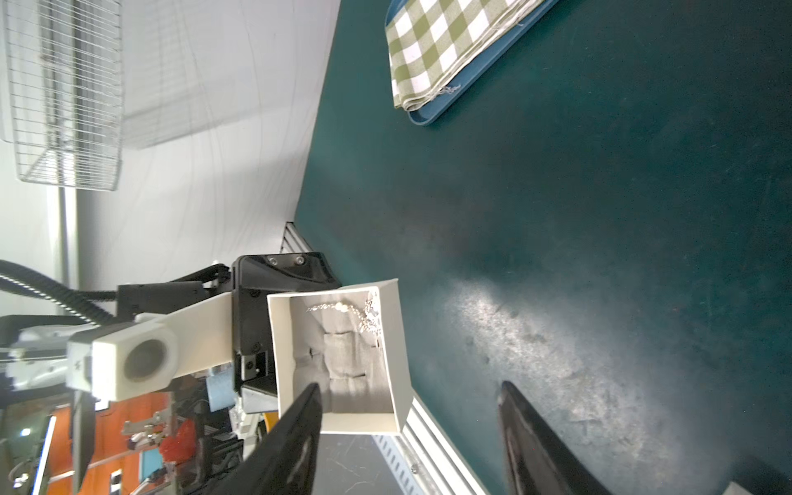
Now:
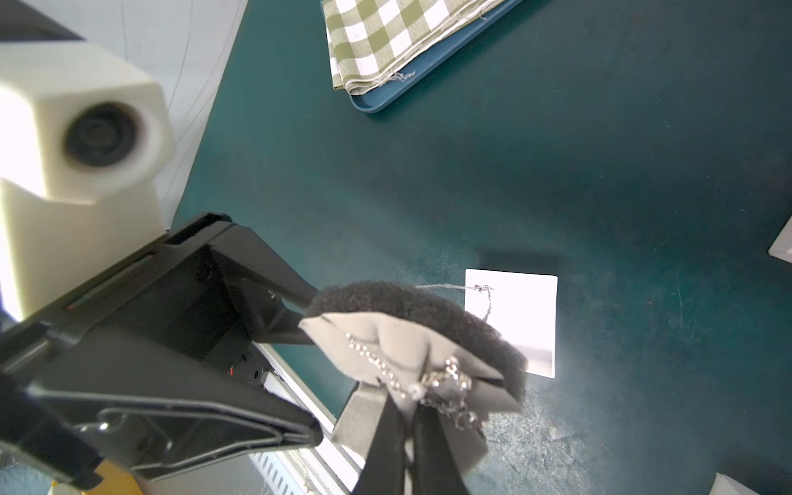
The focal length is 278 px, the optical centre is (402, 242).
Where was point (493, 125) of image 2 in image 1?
[529, 130]
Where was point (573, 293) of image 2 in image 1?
[597, 293]
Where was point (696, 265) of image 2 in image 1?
[732, 275]
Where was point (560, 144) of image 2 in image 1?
[593, 147]
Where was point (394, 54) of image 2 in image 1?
[443, 69]
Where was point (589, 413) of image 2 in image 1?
[605, 404]
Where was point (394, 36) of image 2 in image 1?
[443, 51]
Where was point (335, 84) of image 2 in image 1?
[396, 104]
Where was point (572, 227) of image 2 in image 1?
[601, 230]
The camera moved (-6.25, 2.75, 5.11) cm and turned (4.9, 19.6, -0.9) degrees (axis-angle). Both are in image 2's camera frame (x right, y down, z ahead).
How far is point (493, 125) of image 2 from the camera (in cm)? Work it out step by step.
In image 1: (529, 130)
Lens distortion: small
Without the rotation = (529, 130) rotated by (-4.9, -19.6, 0.9) degrees = (425, 166)
Disparity in x = 425 - 493 = -68 px
Pixels from centre = 425 - 402 = 23 px
Depth = (focal length × move right - pixels from centre × move ahead) / disparity = (278 × (-6.25) - 23 × 5.11) / (-68) = (-1737.5 - 117.53) / (-68) = -1855.03 / (-68) = 27.3 cm
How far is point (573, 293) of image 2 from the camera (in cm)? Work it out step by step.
In image 1: (597, 293)
Lens distortion: small
Without the rotation = (597, 293) rotated by (-4.9, -19.6, 0.9) degrees = (480, 310)
Disparity in x = 480 - 573 = -93 px
Pixels from centre = 480 - 402 = 78 px
Depth = (focal length × move right - pixels from centre × move ahead) / disparity = (278 × (-6.25) - 78 × 5.11) / (-93) = (-1737.5 - 398.58) / (-93) = -2136.08 / (-93) = 23.0 cm
